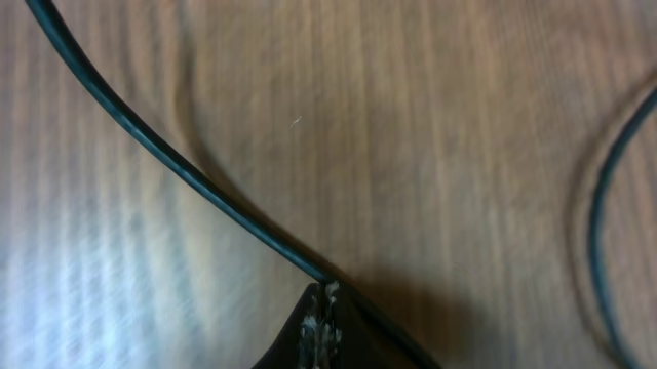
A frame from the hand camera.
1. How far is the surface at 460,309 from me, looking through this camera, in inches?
around 3.9 in
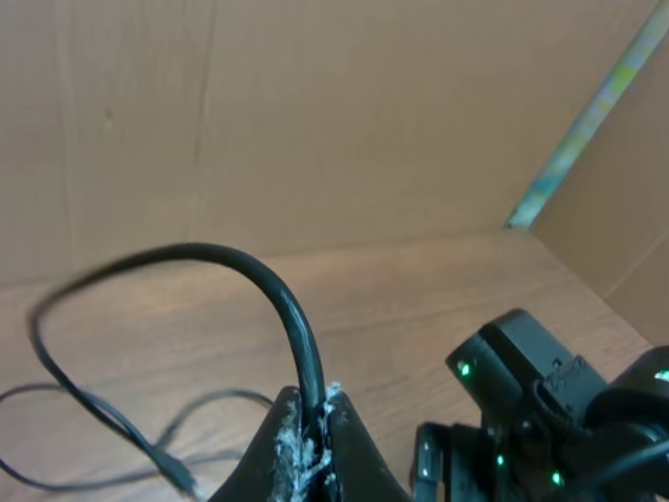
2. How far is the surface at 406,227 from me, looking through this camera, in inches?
around 32.6 in
